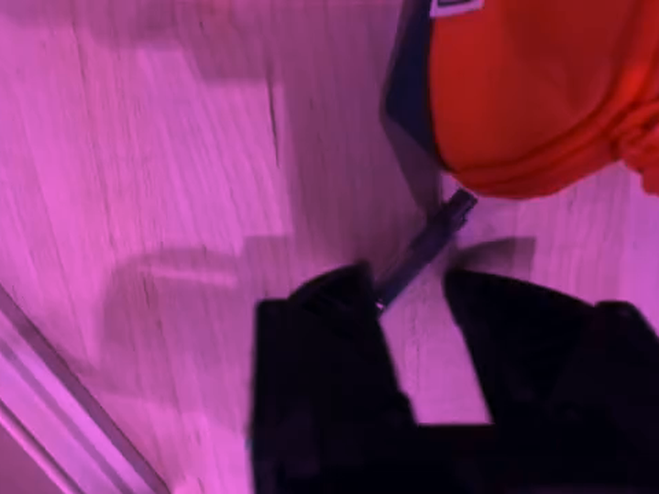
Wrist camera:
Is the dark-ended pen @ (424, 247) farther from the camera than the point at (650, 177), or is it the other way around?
The dark-ended pen @ (424, 247), it's more distant.
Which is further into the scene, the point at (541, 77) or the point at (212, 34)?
The point at (212, 34).
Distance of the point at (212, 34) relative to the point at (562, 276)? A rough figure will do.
Roughly 7in in a straight line.
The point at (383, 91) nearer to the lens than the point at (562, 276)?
Yes.
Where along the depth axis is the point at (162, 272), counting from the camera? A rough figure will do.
About 8in.
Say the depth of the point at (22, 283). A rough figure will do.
I'd say 8in.
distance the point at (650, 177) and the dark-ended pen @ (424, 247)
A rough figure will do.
It's about 4in.
